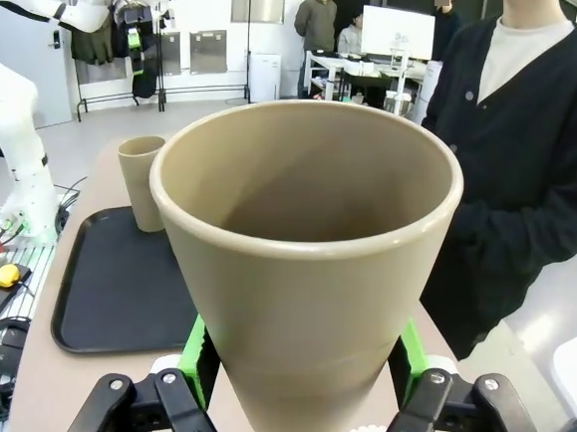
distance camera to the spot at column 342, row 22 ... 3908 mm
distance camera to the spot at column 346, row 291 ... 68 mm
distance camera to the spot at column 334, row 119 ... 118 mm
